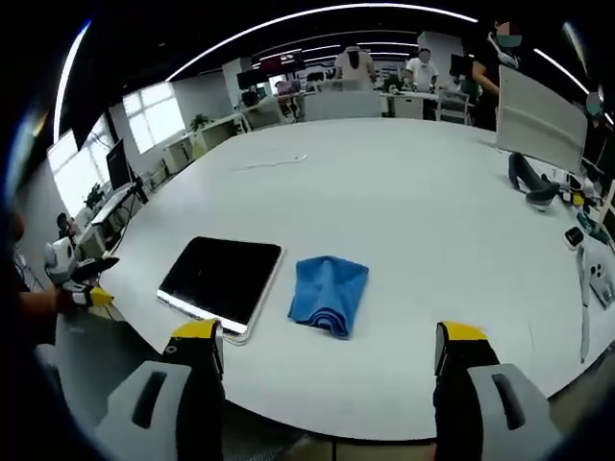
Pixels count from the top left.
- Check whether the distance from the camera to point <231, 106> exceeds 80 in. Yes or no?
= Yes
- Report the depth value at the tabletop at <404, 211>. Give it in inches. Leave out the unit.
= 13.7
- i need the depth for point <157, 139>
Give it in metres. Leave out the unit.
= 3.375
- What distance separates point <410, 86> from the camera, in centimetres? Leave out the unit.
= 273.4
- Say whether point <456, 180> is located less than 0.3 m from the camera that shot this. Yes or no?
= No
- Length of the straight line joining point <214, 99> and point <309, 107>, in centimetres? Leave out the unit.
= 516.0
